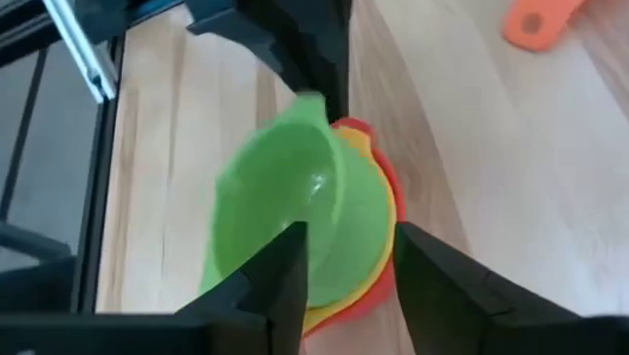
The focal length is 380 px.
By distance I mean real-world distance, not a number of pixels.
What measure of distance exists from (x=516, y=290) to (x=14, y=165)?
0.408m

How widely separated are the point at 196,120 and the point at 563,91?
230mm

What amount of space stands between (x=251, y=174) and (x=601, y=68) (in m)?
0.185

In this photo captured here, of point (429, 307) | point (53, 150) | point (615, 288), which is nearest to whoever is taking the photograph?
point (429, 307)

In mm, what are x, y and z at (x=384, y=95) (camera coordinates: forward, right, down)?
(232, 43, -50)

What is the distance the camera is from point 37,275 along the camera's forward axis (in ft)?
0.898

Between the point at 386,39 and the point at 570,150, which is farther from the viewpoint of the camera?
the point at 386,39

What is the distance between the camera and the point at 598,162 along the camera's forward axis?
17.7 cm

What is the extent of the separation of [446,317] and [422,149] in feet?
0.486

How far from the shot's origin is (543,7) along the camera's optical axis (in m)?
0.204

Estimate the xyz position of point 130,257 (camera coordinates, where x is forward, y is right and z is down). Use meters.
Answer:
(0.251, -0.121, 0.053)

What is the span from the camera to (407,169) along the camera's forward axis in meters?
0.209

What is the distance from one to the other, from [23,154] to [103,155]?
0.103 metres

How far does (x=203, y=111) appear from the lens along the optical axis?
0.916 feet

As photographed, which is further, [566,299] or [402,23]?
[402,23]

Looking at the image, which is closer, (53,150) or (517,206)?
(517,206)

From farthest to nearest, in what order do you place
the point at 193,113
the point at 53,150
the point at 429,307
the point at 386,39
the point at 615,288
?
the point at 53,150 > the point at 193,113 > the point at 386,39 > the point at 615,288 > the point at 429,307

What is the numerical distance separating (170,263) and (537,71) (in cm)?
24.0

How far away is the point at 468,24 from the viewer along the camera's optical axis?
0.230 m

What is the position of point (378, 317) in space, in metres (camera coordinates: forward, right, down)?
(0.184, 0.031, 0.068)

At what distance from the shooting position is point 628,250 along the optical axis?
160mm

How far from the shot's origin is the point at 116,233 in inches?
10.37

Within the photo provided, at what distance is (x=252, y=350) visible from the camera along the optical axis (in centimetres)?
4.9
